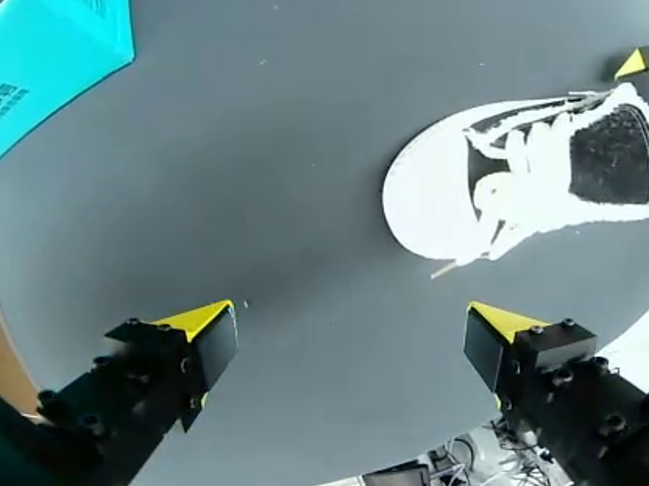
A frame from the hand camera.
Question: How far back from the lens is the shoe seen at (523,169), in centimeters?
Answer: About 15.5 centimeters

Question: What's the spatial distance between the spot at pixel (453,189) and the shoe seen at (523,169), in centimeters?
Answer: About 4.4 centimeters

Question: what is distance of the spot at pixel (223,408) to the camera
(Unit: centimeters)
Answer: About 27.4 centimeters

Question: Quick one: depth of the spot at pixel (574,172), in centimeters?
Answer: About 13.8 centimeters

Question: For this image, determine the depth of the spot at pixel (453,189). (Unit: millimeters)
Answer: About 182 millimeters

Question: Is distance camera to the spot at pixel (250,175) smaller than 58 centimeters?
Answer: Yes

